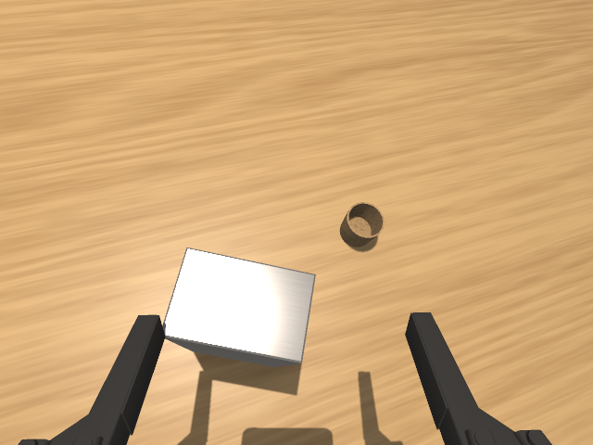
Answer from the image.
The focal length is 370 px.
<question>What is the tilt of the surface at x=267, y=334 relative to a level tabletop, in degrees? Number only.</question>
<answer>0</answer>
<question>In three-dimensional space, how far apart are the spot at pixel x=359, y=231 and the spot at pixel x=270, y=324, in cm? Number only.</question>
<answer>18</answer>
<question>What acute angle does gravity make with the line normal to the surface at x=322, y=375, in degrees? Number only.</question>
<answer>0</answer>
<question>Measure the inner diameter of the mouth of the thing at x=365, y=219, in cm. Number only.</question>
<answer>3</answer>
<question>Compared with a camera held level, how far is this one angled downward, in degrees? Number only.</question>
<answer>66</answer>
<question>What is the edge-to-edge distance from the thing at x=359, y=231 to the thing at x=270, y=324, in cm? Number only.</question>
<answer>8</answer>
